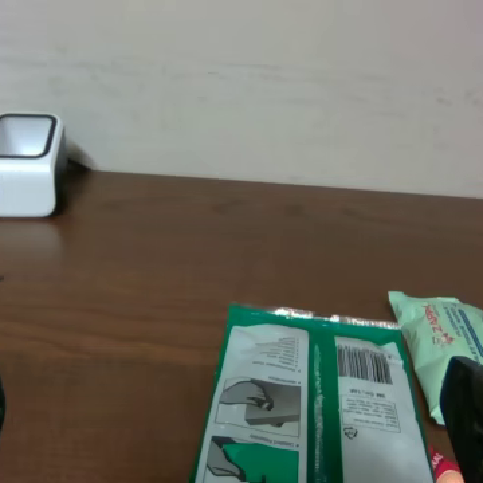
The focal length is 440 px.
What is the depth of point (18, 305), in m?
0.37
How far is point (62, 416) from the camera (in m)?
0.28
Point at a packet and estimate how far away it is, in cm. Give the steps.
Pixel: (313, 417)
Edge pixels: (213, 394), (412, 394)
Span in pixels = 412 - 213 = 199 px
Real span ≈ 13.2 cm
Depth = focal length * real span / span in pixels = 440 * 13.2 / 199 = 29.2 cm
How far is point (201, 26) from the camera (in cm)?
52.5
